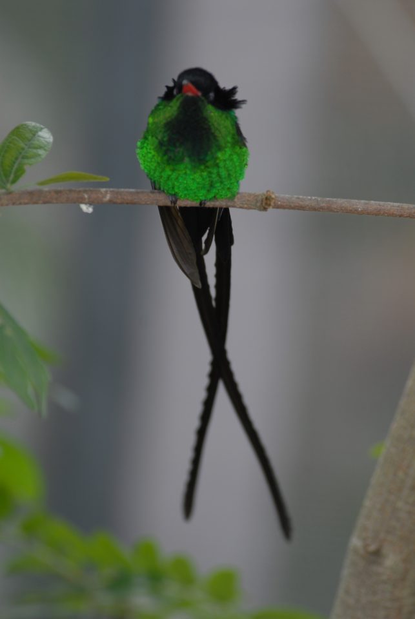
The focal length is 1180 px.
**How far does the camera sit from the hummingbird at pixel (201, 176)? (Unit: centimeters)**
Approx. 50 centimeters

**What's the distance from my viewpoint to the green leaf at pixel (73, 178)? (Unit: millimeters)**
Approx. 428 millimeters

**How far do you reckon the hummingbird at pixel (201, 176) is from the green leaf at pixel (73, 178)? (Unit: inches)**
Approx. 3 inches

